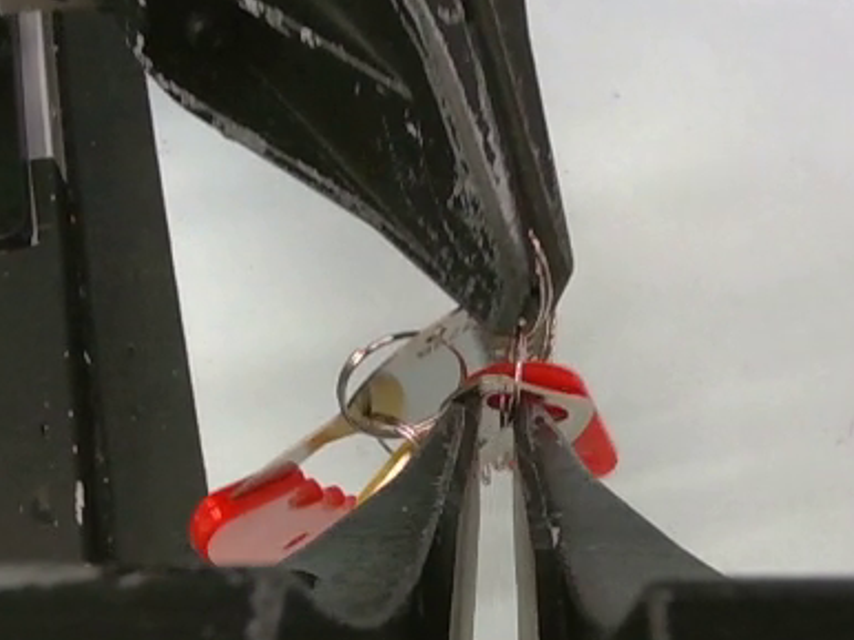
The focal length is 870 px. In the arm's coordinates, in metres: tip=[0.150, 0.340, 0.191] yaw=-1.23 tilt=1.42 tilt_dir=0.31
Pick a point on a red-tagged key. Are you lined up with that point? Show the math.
Red-tagged key: pixel (552, 384)
Going straight down, the gripper lands at: (493, 422)
Gap right in the image ≈ 0.008 m
Gap up in the image ≈ 0.001 m
Image right, in the arm's axes = (cos(yaw), sin(yaw)) = (cos(-1.23), sin(-1.23)) = (0.334, -0.942)
Image up, in the arm's axes = (-sin(yaw), cos(yaw)) = (0.942, 0.334)
Move = gap right × image right + gap up × image up = 0.008 × (0.334, -0.942) + 0.001 × (0.942, 0.334) = (0.004, -0.007) m
Goal = tip + move = (0.150, 0.340) + (0.004, -0.007) = (0.154, 0.333) m
Length of the move = √(0.004² + (-0.007)²) = 0.008 m
Lined up (within 0.02 m)? 0.008 < 0.02, so yes
